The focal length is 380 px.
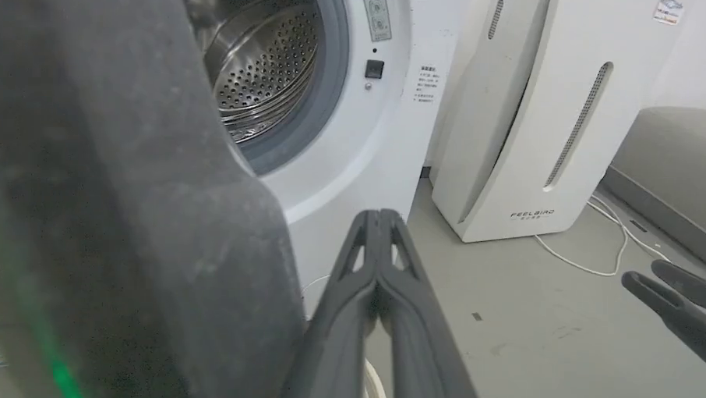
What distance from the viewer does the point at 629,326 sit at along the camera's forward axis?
2.697ft

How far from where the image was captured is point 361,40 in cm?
44.6

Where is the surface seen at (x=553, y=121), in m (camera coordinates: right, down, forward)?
(0.421, -0.164, 0.770)

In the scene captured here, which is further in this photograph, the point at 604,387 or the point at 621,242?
the point at 621,242

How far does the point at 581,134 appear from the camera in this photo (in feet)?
2.651

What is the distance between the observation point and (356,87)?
1.574 ft

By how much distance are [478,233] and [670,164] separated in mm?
646

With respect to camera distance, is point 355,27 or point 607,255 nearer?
point 355,27

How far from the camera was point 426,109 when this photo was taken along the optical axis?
495 mm

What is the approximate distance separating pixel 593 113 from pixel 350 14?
2.066ft

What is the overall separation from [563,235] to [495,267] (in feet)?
0.989

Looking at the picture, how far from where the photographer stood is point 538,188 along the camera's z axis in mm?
890

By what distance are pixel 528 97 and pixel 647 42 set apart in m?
0.258

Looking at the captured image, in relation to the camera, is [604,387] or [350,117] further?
[604,387]

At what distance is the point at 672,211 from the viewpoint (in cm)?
103.7

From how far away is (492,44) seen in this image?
835mm

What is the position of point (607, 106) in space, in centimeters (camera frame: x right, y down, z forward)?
(54.9, -20.1, 77.5)

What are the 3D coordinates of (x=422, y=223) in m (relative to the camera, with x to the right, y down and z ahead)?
(0.191, 0.068, 1.045)

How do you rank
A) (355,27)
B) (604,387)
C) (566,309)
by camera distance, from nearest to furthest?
(355,27)
(604,387)
(566,309)

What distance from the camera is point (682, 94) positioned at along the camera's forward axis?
1.143m

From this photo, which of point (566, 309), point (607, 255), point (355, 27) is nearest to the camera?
point (355, 27)

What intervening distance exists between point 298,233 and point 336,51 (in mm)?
261

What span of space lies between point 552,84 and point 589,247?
56.9 centimetres
